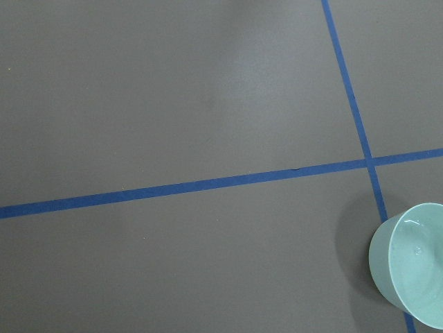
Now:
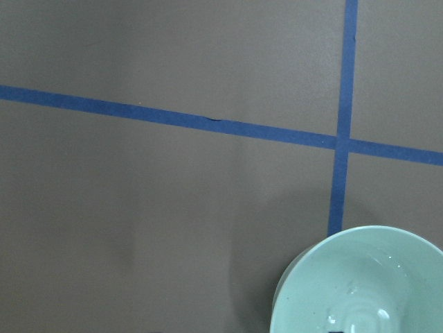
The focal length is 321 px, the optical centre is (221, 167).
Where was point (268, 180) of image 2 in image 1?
[339, 196]
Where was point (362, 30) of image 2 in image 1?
[356, 90]
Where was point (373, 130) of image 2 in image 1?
[382, 149]
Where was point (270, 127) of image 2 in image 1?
[329, 164]
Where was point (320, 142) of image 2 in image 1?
[358, 165]
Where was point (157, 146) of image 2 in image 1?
[270, 196]
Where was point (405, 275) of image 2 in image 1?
[429, 227]
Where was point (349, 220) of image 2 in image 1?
[389, 206]
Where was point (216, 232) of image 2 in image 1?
[322, 239]
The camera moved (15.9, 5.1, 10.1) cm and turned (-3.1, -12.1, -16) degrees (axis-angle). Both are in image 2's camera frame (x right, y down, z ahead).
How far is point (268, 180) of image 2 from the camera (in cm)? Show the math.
In image 1: (339, 196)
Lens distortion: small
Corrected for the turn = (339, 196) rotated by (3.1, 12.1, 16) degrees = (410, 225)
Parallax in x = 410 - 268 = 142 px
Pixels from centre = 410 - 221 = 189 px
Depth = (focal length × move right - pixels from centre × move ahead) / parallax = (321 × 15.9 - 189 × 10.1) / 142 = (5103.9 - 1908.9) / 142 = 3195 / 142 = 22.5 cm
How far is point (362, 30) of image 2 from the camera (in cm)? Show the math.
In image 1: (356, 90)
Lens distortion: small
Corrected for the turn = (356, 90) rotated by (3.1, 12.1, 16) degrees = (469, 117)
Parallax in x = 469 - 362 = 107 px
Pixels from centre = 469 - 221 = 248 px
Depth = (focal length × move right - pixels from centre × move ahead) / parallax = (321 × 15.9 - 248 × 10.1) / 107 = (5103.9 - 2504.8) / 107 = 2599.1 / 107 = 24.3 cm
